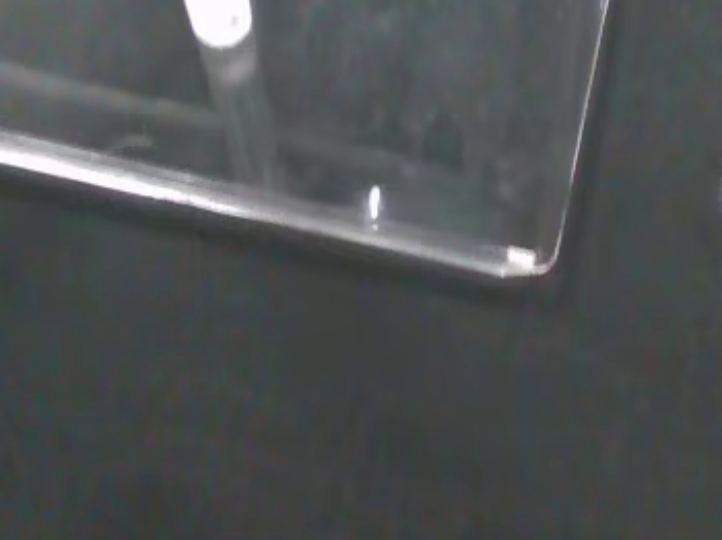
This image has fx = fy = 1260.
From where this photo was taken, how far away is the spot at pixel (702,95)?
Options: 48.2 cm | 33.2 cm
33.2 cm

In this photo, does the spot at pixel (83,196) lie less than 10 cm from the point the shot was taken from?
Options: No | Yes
No

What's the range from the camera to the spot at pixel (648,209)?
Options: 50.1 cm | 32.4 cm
32.4 cm

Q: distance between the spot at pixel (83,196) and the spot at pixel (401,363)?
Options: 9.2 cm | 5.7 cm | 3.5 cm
9.2 cm

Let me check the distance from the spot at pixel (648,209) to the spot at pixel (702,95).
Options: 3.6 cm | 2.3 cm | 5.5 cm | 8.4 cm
3.6 cm

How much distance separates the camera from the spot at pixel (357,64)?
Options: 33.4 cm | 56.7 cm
33.4 cm

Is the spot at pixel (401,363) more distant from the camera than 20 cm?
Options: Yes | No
Yes

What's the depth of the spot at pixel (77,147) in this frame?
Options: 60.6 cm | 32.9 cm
32.9 cm

